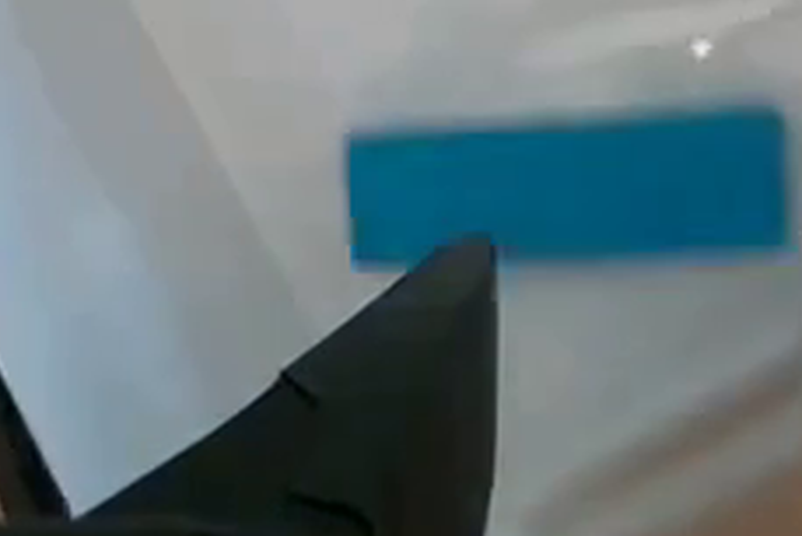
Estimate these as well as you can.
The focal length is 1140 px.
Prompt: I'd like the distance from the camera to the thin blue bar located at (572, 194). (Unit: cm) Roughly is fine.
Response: I'd say 19 cm.

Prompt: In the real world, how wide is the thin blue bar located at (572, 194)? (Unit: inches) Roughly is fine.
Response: 1 in or so.

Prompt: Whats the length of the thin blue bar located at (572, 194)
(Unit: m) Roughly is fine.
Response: around 0.07 m

